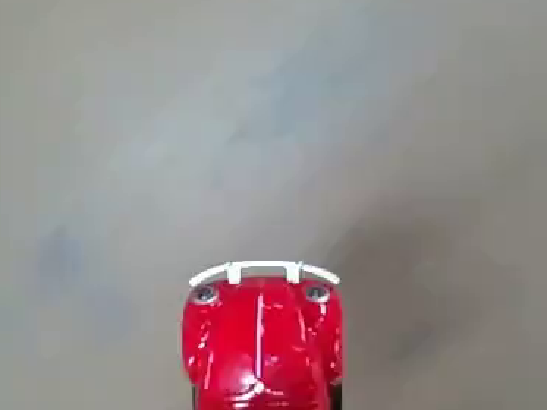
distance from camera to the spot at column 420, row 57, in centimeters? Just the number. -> 38.3
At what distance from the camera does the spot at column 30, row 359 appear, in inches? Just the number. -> 16.2
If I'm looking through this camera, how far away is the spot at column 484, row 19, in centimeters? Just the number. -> 38.0
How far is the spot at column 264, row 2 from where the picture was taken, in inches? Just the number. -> 15.2
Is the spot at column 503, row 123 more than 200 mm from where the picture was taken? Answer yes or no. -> Yes.
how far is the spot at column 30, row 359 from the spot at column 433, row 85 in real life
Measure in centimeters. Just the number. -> 34.5
